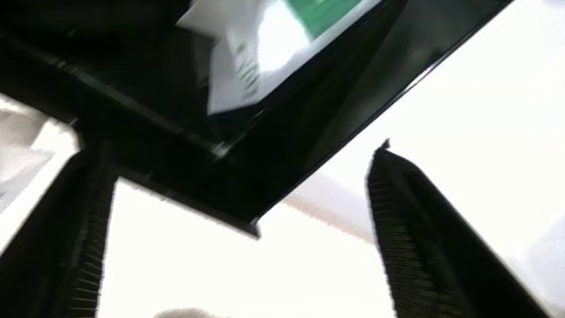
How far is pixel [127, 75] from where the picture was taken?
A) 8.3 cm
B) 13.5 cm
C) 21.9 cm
C
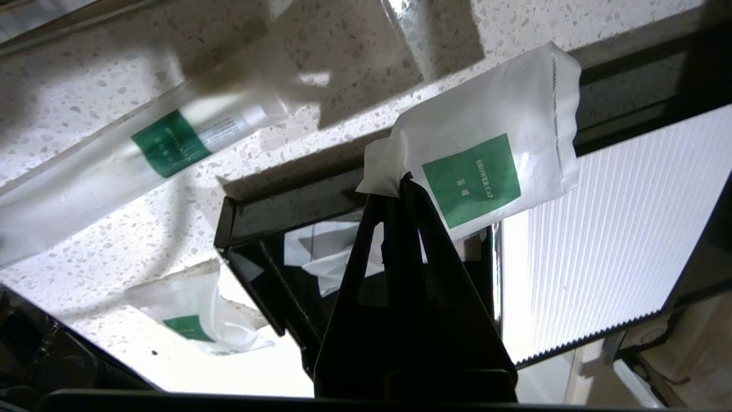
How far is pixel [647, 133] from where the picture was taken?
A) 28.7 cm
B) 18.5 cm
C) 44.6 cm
B
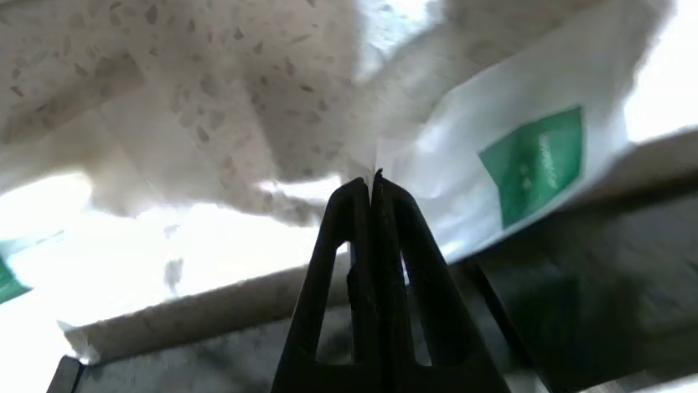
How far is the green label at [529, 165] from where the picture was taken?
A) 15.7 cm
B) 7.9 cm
A
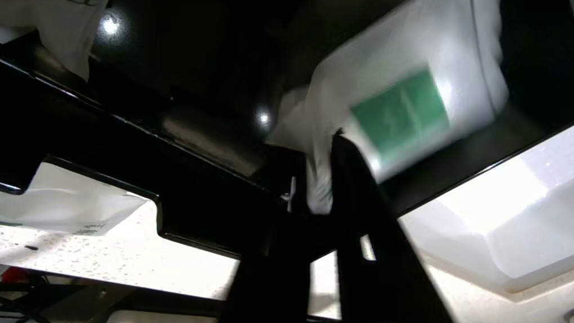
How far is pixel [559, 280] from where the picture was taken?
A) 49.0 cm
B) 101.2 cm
A
